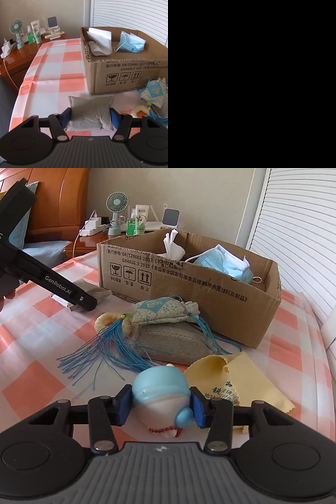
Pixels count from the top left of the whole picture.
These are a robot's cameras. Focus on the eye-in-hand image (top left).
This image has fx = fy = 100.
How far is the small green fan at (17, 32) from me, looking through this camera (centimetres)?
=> 46.6 cm
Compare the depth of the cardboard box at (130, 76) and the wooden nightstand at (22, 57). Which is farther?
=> The wooden nightstand
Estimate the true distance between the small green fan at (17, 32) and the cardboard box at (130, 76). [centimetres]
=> 70.5 cm
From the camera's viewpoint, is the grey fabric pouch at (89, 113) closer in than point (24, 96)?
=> Yes
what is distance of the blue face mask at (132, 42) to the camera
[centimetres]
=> 26.6 cm
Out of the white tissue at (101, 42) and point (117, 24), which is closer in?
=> The white tissue at (101, 42)
